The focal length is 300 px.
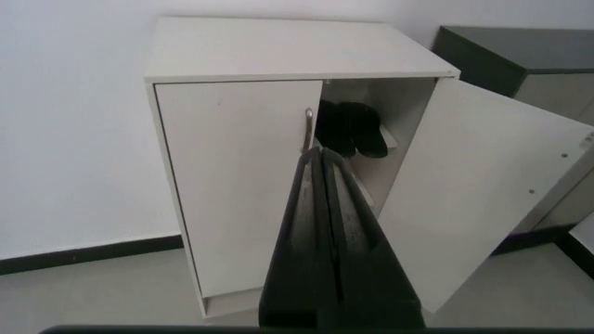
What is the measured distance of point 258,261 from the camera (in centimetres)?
78.2

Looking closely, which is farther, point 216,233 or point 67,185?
point 67,185

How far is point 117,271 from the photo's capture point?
39.58 inches

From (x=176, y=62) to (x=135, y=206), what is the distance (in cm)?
62.8

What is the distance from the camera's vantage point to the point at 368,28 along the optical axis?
0.676 m

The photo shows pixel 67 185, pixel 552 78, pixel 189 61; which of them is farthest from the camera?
pixel 67 185

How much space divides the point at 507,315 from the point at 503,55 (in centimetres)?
101.5

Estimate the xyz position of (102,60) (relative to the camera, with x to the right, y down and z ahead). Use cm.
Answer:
(-40.4, -23.2, 63.6)

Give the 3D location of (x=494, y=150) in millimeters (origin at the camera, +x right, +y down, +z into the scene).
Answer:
(355, -36, 535)

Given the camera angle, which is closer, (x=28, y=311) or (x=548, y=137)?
(x=548, y=137)

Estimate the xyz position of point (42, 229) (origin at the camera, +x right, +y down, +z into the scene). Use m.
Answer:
(-0.740, 0.172, 0.889)

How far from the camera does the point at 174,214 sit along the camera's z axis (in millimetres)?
982

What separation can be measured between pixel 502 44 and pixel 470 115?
1.003 feet

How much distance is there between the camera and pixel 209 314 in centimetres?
93.9

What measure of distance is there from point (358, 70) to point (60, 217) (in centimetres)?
92.0

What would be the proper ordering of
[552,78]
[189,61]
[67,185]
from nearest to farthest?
[189,61] → [552,78] → [67,185]

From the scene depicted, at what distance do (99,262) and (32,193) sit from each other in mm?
331

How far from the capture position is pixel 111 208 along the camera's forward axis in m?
0.900

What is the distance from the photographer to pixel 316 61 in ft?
1.627

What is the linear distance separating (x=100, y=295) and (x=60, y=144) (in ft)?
1.668

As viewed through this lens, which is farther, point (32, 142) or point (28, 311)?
point (28, 311)

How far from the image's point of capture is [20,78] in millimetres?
622

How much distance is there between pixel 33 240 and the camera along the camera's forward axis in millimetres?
910
